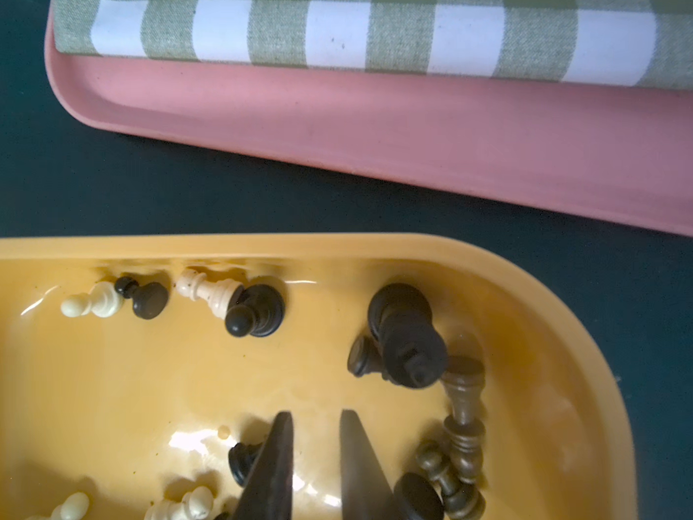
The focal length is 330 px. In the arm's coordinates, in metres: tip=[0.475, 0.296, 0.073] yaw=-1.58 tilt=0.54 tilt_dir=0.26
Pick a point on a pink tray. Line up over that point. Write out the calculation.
Pink tray: pixel (649, 159)
Where the gripper would land: (307, 434)
Gap right in the image ≈ 0.120 m
Gap up in the image ≈ 0.082 m
Image right, in the arm's axes = (cos(yaw), sin(yaw)) = (cos(-1.58), sin(-1.58)) = (-0.009, -1.000)
Image up, in the arm's axes = (-sin(yaw), cos(yaw)) = (1.000, -0.009)
Move = gap right * image right + gap up * image up = 0.120 * (-0.009, -1.000) + 0.082 * (1.000, -0.009) = (0.081, -0.121) m
Target = tip + move = (0.475, 0.296) + (0.081, -0.121) = (0.556, 0.175) m
Length of the move = sqrt(0.081^2 + (-0.121)^2) = 0.146 m
Lined up before the move (within 0.02 m)? 0.146 >= 0.02, so no
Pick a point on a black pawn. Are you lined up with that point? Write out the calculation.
Black pawn: pixel (149, 296)
Where the gripper would land: (307, 434)
Gap right in the image ≈ -0.076 m
Gap up in the image ≈ 0.031 m
Image right, in the arm's axes = (cos(yaw), sin(yaw)) = (cos(-1.58), sin(-1.58)) = (-0.009, -1.000)
Image up, in the arm's axes = (-sin(yaw), cos(yaw)) = (1.000, -0.009)
Move = gap right * image right + gap up * image up = -0.076 * (-0.009, -1.000) + 0.031 * (1.000, -0.009) = (0.032, 0.076) m
Target = tip + move = (0.475, 0.296) + (0.032, 0.076) = (0.507, 0.372) m
Length of the move = sqrt(0.032^2 + 0.076^2) = 0.082 m
Lined up (within 0.02 m)? 0.082 >= 0.02, so no
